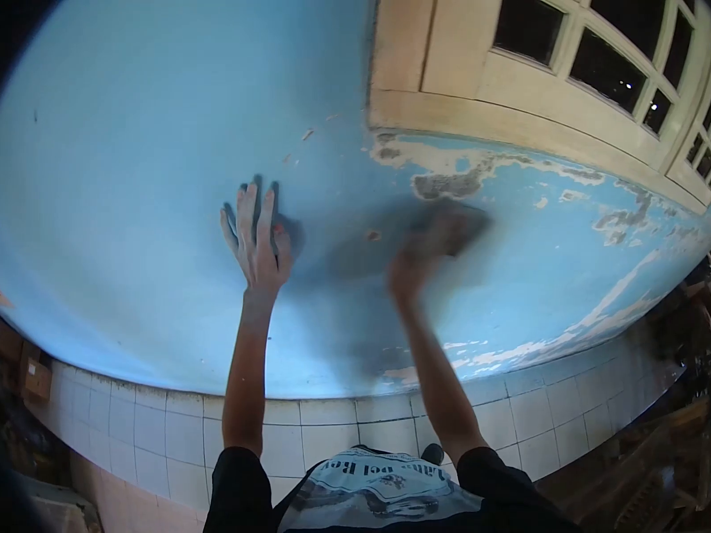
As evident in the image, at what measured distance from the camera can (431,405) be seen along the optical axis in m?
0.361

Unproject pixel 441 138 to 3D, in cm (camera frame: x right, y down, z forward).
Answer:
(9.3, -14.4, 27.0)

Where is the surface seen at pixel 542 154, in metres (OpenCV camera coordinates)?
(0.242, -0.152, 0.275)

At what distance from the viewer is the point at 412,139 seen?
0.892 feet

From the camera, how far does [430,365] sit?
0.369 m

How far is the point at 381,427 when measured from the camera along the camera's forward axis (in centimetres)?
129.3

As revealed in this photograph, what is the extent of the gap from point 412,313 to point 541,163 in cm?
28.6

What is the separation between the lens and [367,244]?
1.324 feet

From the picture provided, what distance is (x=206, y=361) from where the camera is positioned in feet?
4.059

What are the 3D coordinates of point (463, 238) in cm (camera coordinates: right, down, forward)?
(16.2, -4.3, 38.8)

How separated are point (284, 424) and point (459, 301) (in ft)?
3.980

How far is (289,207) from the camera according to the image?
0.337 m

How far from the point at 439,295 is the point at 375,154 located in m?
0.333

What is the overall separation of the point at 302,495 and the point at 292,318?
0.366 meters

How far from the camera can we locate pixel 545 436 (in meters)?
1.131

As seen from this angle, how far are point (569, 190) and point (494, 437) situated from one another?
4.766ft

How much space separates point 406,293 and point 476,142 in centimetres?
23.1

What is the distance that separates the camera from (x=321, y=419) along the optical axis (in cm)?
128.5
